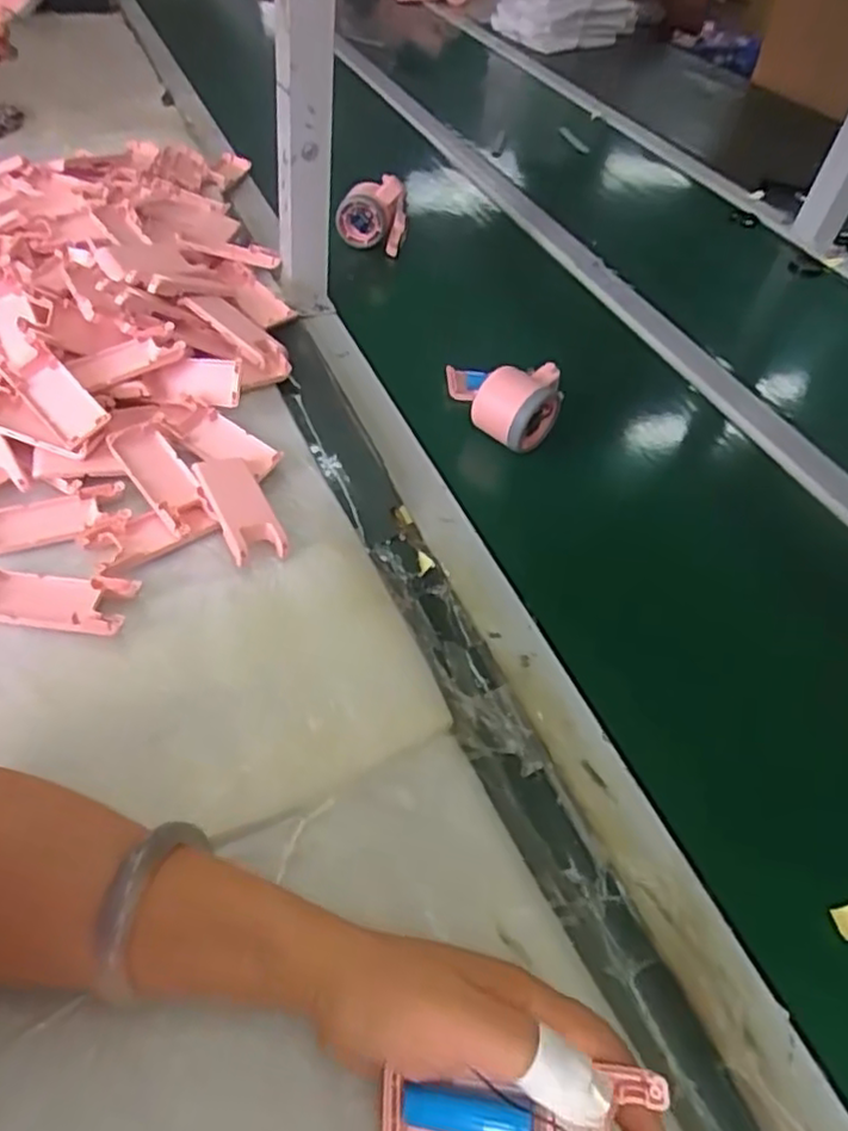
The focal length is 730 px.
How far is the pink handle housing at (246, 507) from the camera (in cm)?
52.6
